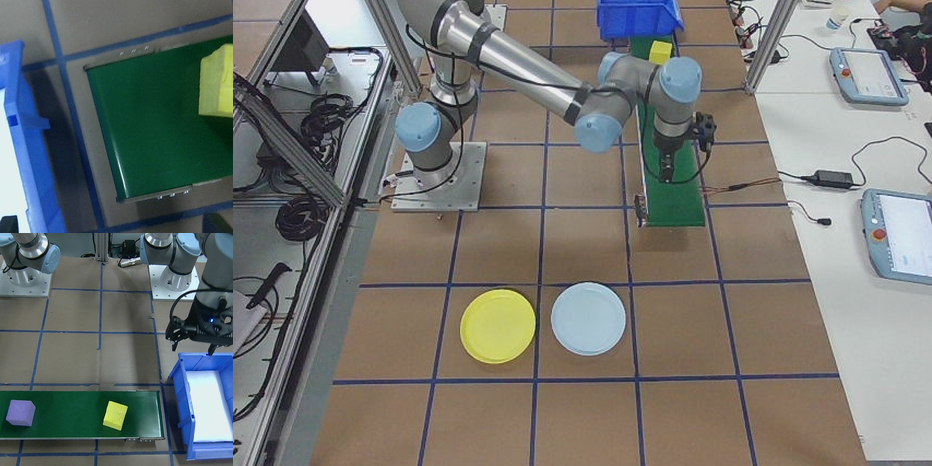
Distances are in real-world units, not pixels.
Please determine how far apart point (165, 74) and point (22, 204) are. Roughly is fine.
22cm.
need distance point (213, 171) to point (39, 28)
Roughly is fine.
28cm.
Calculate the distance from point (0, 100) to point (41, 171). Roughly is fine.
12cm.
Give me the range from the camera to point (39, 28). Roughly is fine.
40cm.
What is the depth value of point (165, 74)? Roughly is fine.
33cm.
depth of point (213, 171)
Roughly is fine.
32cm.
